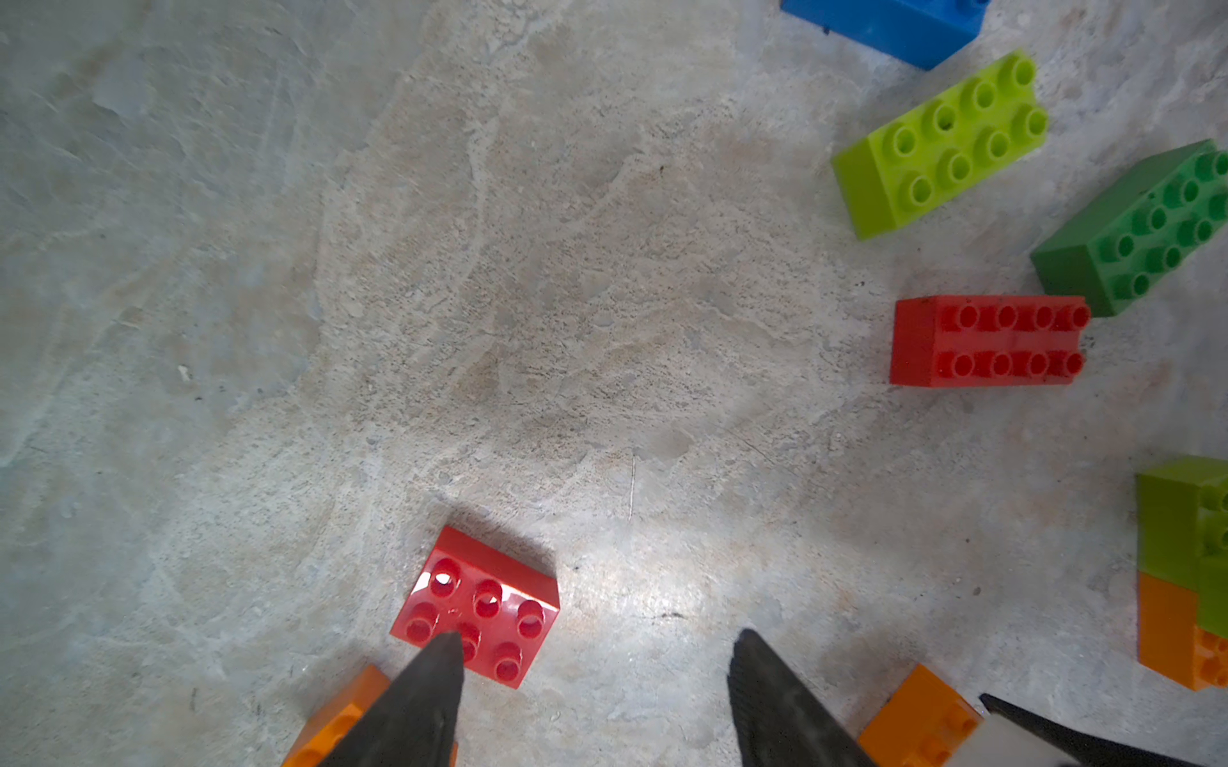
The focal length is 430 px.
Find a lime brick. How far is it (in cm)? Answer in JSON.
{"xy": [982, 123], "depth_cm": 14.6}
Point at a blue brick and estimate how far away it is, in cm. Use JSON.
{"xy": [918, 30], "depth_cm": 14.5}
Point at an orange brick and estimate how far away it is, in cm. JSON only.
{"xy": [927, 720], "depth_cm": 17.8}
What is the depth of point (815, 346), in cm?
16.7
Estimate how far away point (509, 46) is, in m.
0.14
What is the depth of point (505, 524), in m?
0.16
